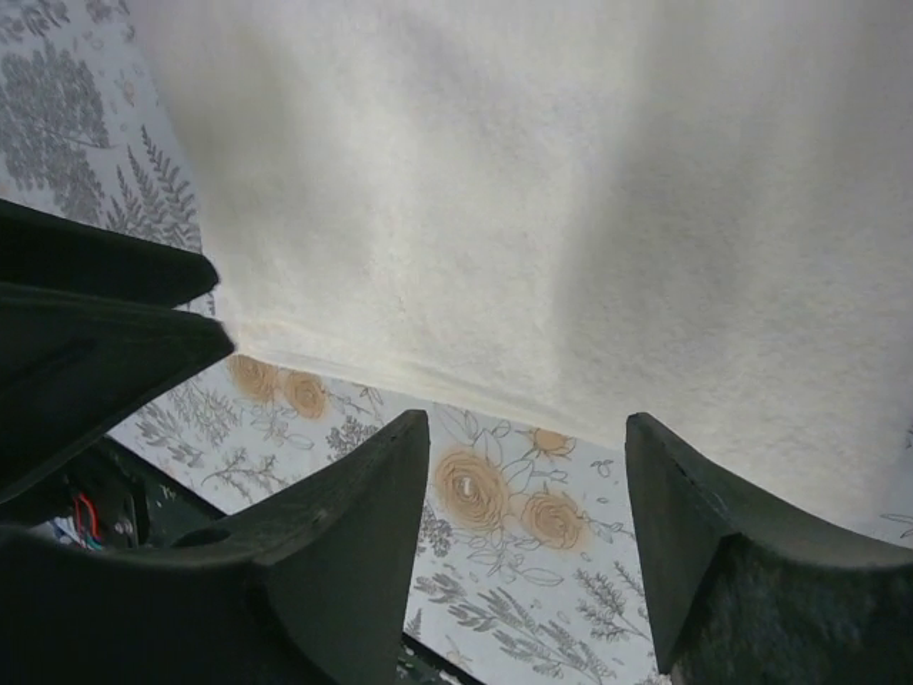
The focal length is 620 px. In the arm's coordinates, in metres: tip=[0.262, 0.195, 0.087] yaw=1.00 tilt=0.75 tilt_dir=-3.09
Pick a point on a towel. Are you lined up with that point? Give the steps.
Towel: pixel (579, 213)
Spot straight below the gripper: (643, 336)
Offset right in the image ≈ -0.026 m
Offset up in the image ≈ 0.042 m
Image right, in the arm's axes = (cos(yaw), sin(yaw)) = (cos(1.00), sin(1.00)) = (0.540, 0.841)
Image up, in the arm's axes = (-sin(yaw), cos(yaw)) = (-0.841, 0.540)
Move = offset right · image right + offset up · image up = -0.026 · (0.540, 0.841) + 0.042 · (-0.841, 0.540) = (-0.049, 0.001) m
Goal = tip + move = (0.262, 0.195) + (-0.049, 0.001) = (0.213, 0.196) m
Distance to move = √((-0.049)² + 0.001²) = 0.049 m
Lined up (within 0.02 m)? 0.049 ≥ 0.02, so no
